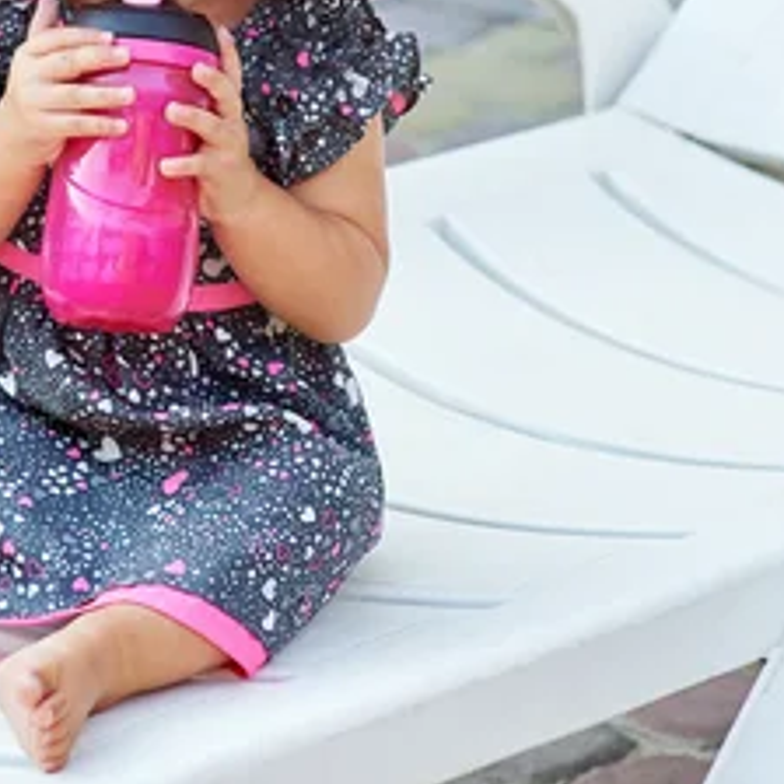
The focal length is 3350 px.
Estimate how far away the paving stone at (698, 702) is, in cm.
293.0
